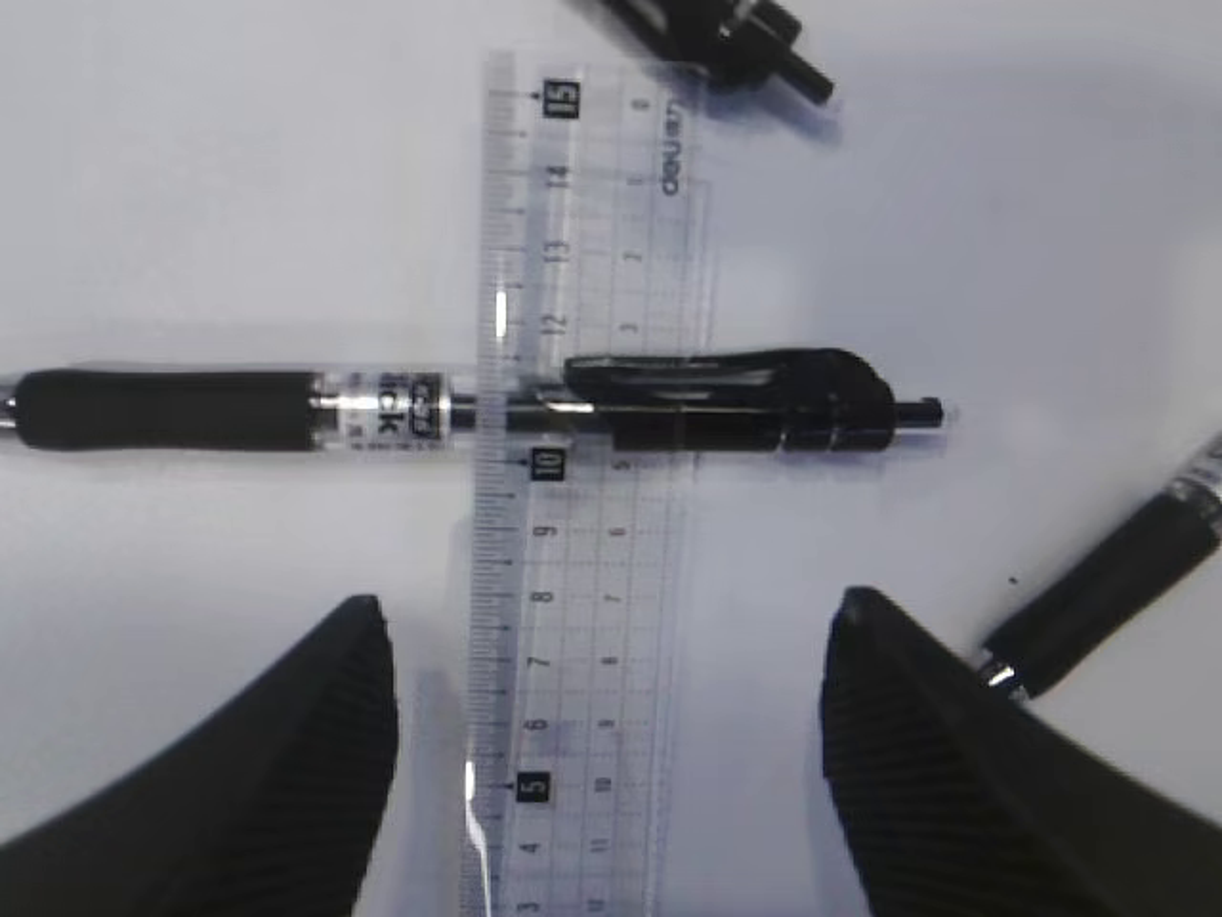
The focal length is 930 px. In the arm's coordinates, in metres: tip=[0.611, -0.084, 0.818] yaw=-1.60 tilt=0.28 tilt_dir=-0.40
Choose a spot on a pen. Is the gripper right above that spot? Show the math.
Pen: at (766, 400)
Spot straight below the gripper: (588, 571)
Error right in the picture: about 0.025 m
Error up in the picture: about 0.026 m
Picture right, in the arm's axes = (cos(yaw), sin(yaw)) = (cos(-1.60), sin(-1.60)) = (-0.029, -1.000)
Picture up, in the arm's axes = (-sin(yaw), cos(yaw)) = (1.000, -0.029)
Move = error right * picture right + error up * picture up = 0.025 * (-0.029, -1.000) + 0.026 * (1.000, -0.029) = (0.025, -0.026) m
Goal = tip + move = (0.611, -0.084) + (0.025, -0.026) = (0.636, -0.110) m
Length of the move = sqrt(0.025^2 + (-0.026)^2) = 0.036 m
Lined up (within 0.02 m)? 0.036 >= 0.02, so no
